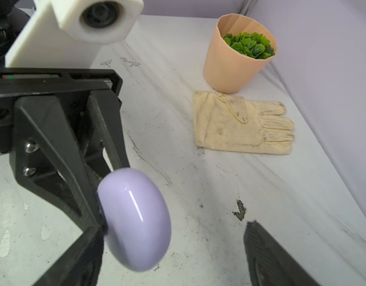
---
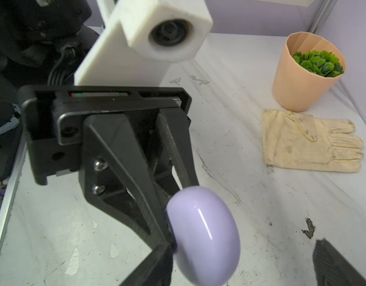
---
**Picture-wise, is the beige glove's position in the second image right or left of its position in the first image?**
right

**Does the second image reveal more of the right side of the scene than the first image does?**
no

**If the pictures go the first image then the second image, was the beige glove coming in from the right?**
no

